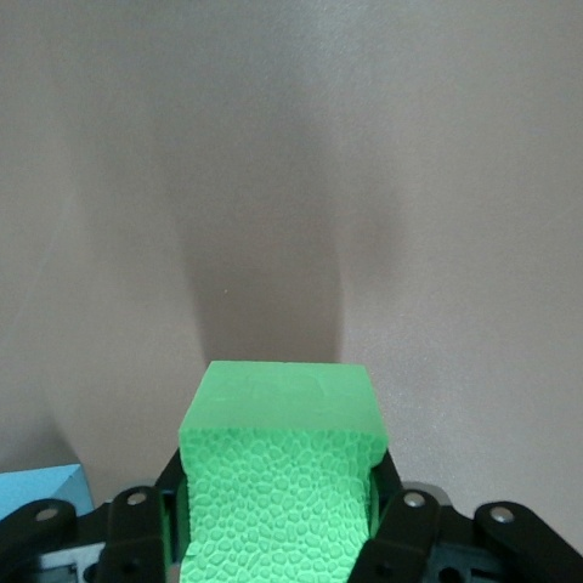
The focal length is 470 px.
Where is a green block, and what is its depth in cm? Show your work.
Location: (282, 440)
Opposite edges: (186, 472), (369, 472)
Size in pixels = 369 − 186 = 183 px
Actual size ≈ 5.0 cm
Distance = focal length × actual size ÷ size in pixels = 470 × 5.0 ÷ 183 = 12.8 cm
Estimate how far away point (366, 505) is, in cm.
13.1
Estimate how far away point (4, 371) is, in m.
0.24
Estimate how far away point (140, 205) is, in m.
0.22
